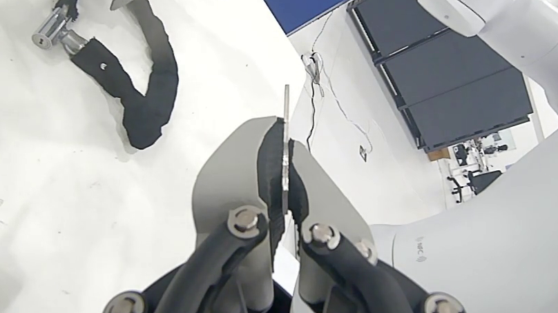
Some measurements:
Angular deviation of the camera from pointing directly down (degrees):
60
